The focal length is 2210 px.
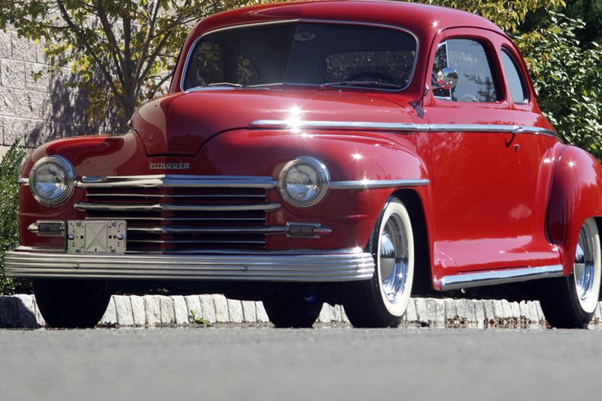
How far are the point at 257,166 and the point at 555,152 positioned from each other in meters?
4.86

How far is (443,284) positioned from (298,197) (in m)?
1.66

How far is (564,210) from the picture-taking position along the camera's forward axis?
15286mm

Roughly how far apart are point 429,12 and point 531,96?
2185 millimetres

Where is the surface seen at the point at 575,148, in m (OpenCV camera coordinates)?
(2.01, -0.38, 16.18)

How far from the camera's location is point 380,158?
1162 cm

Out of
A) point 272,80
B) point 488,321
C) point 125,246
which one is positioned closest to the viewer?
point 125,246

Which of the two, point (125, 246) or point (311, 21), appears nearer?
point (125, 246)

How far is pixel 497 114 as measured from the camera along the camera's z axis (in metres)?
14.8

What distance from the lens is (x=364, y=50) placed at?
45.6ft

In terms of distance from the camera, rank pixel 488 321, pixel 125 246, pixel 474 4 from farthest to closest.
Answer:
pixel 474 4 → pixel 488 321 → pixel 125 246

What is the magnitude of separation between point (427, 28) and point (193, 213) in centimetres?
298

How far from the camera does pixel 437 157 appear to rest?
43.5ft

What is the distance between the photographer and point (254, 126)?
11718 millimetres

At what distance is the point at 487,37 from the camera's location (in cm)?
1531

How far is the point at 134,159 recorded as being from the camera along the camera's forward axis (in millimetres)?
12017

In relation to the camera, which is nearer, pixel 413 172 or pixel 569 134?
pixel 413 172

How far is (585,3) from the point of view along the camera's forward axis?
34325 millimetres

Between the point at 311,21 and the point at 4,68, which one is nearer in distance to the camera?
the point at 311,21

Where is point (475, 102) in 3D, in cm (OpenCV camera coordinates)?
(117, -66, 1473)

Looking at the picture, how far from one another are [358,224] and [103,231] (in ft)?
5.01

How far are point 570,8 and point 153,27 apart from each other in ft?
44.0

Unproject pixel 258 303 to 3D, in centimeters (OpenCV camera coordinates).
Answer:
(-35, 85, 1822)
